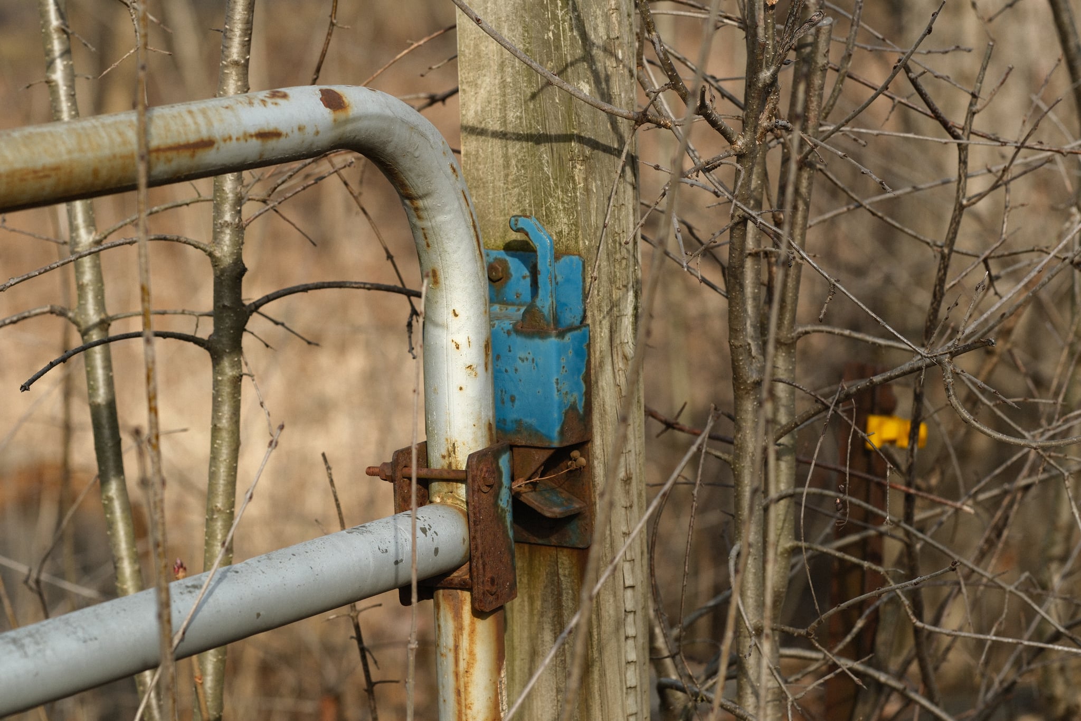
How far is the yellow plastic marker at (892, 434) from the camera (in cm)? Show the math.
Edge pixels: (865, 430), (927, 434)
Physical size parallel to the image plane ≈ 6.4 cm
Apparent size = √((927 - 865)² + (434 - 430)²) = 62 px
Focal length ≈ 3250 px
Depth = focal length × physical size / apparent size = 3250 × 6.4 / 62 = 335.5 cm
